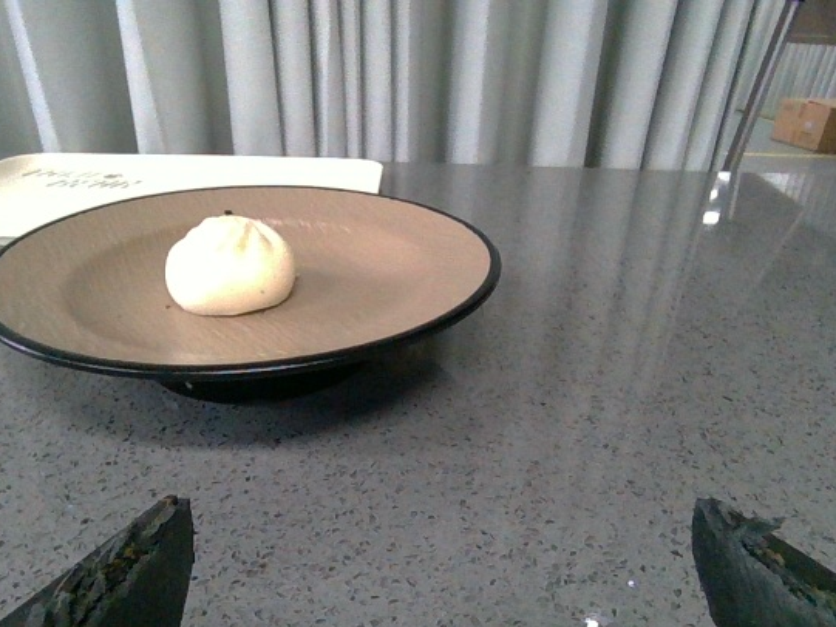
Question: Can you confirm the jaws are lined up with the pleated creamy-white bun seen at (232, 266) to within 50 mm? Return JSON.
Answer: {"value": false}

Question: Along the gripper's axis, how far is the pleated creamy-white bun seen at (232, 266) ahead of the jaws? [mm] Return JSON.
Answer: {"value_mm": 178}

